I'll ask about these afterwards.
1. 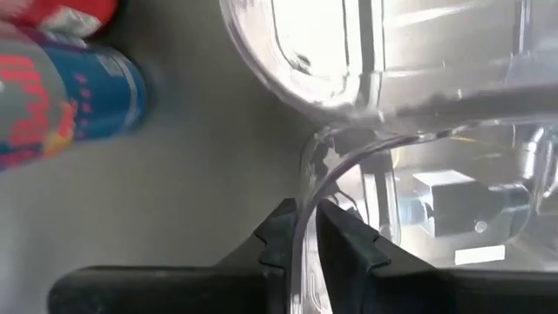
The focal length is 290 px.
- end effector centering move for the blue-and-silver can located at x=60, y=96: Left 3.6 inches / up 1.6 inches
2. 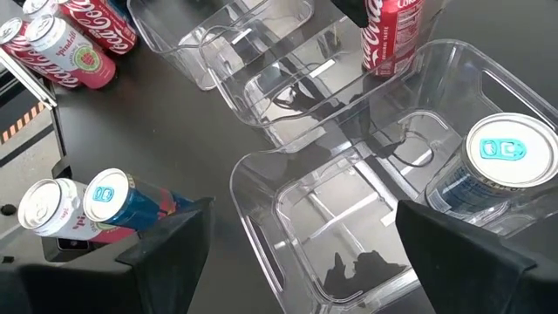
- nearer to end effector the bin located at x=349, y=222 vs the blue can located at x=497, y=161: The blue can
